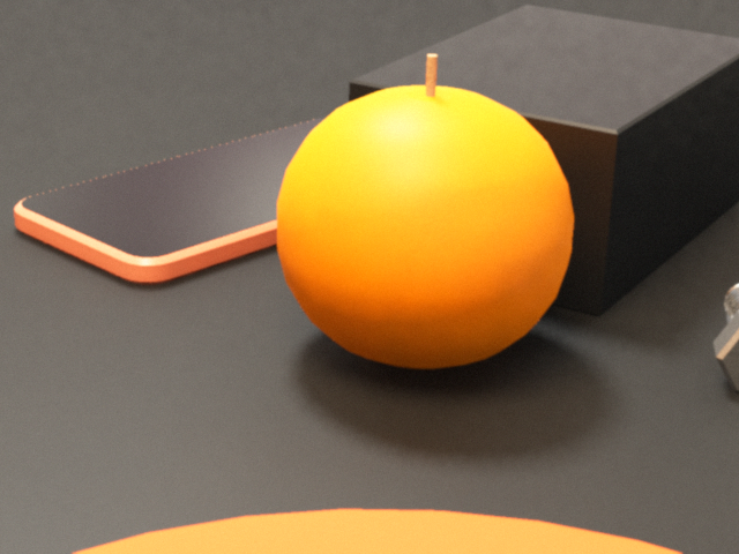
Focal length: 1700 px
<question>In terms of depth, which comes first from the camera: the phone @ 171,210 or the spot at 454,473?</question>
<answer>the spot at 454,473</answer>
<question>Order the spot at 127,540 and the spot at 269,231 by distance to the camera: which is closest?</question>
<answer>the spot at 127,540</answer>
<question>Estimate the distance between the camera and the spot at 148,547. Use centimetres. Round it.</question>
<answer>32 centimeters</answer>
<question>Which one's further back, the spot at 129,440 or the spot at 82,237?</question>
<answer>the spot at 82,237</answer>
<question>Give me the range from the camera to the spot at 248,284. Use centimetres. Round it.</question>
<answer>49 centimeters</answer>
